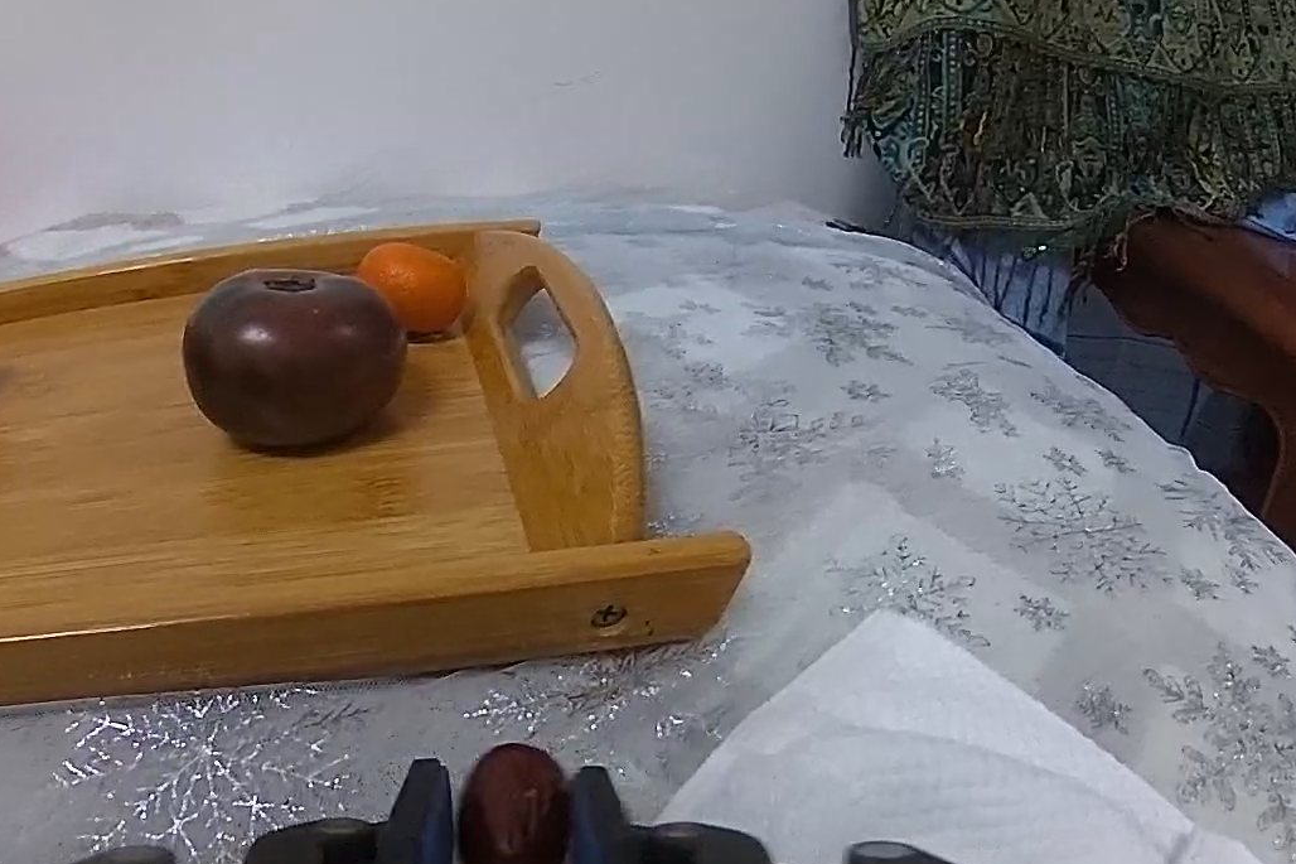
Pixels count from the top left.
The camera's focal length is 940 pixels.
Q1. Would a 4 cm gap between the fingers be wide enough for the dark brown fruit at (291, 357)? Reply YES or NO.
A1. NO

Q2. Which horizontal direction in the frame leads the glittery cloth at (837, 402) to the wooden tray at (67, 540)?
A2. left

Q3. To get the glittery cloth at (837, 402) onto the wooden tray at (67, 540), is the required image direction down or up?
A3. down

